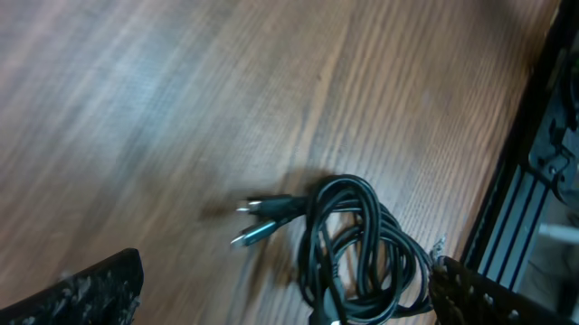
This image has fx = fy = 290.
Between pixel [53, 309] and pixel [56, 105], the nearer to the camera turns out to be pixel [53, 309].
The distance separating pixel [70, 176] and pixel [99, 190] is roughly 17 millimetres.
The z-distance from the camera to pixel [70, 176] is 170 millimetres.
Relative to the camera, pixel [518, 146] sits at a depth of 281 millimetres.
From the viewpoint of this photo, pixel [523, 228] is 279 millimetres away.
